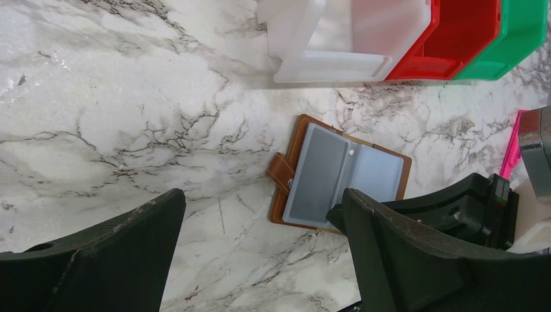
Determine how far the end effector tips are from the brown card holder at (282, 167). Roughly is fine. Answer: 10 cm.
